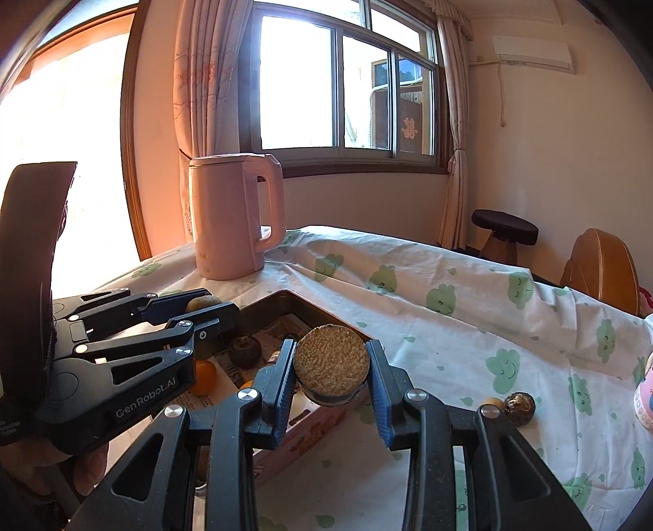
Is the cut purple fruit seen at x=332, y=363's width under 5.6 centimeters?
yes
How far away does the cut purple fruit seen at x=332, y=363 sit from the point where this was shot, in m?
0.10
